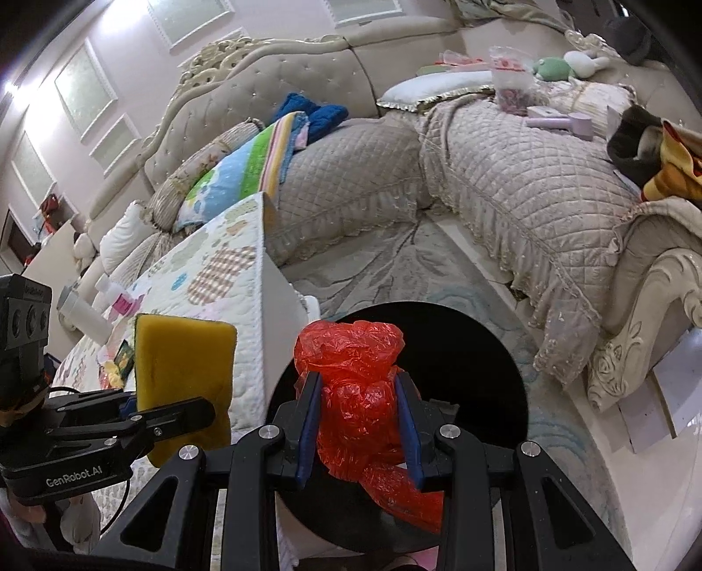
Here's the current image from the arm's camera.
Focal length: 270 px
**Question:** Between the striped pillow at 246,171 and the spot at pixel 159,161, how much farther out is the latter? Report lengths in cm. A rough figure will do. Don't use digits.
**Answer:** twenty-eight centimetres

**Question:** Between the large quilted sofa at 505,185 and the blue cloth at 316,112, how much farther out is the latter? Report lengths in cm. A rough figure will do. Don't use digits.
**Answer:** forty-eight centimetres

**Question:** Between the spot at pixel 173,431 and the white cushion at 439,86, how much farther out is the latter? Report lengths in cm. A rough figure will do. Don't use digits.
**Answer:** seventy-three centimetres

